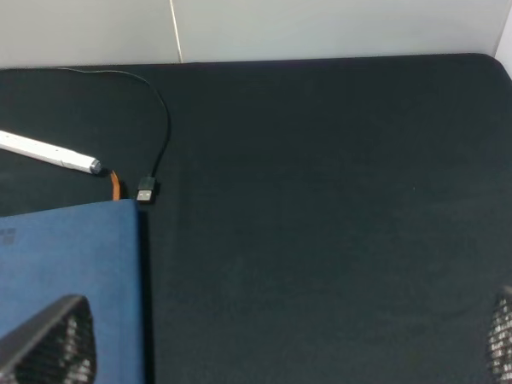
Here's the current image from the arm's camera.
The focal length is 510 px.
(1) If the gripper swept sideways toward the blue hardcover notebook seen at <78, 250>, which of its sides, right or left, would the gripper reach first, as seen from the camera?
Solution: right
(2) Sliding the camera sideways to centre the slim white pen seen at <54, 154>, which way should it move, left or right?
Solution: left
